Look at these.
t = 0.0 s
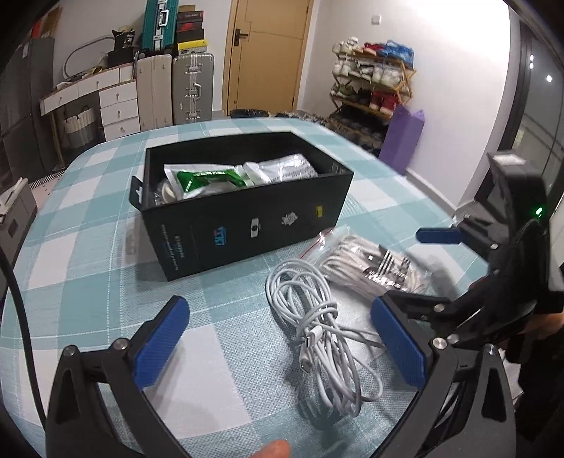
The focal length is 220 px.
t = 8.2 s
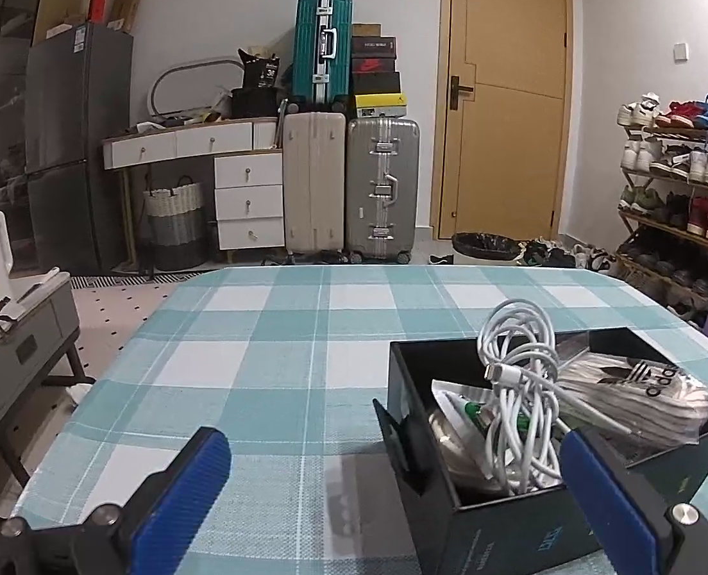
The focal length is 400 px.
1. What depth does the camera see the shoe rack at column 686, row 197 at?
47.5 in
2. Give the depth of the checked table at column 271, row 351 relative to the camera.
13.8 in
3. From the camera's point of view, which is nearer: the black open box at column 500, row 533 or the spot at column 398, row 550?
the black open box at column 500, row 533
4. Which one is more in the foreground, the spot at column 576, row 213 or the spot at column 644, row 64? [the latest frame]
the spot at column 644, row 64
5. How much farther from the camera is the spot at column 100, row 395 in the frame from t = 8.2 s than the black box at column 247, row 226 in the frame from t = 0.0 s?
4.2 in
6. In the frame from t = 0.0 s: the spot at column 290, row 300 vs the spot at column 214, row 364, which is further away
the spot at column 290, row 300
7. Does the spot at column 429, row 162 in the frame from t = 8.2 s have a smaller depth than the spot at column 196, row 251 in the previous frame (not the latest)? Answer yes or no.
no
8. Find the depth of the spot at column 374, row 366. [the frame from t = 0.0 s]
5.1 in
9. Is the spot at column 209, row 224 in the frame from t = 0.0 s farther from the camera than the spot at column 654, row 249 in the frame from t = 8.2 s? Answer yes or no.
no
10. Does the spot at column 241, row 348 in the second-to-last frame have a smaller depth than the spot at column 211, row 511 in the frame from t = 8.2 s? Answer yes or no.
yes
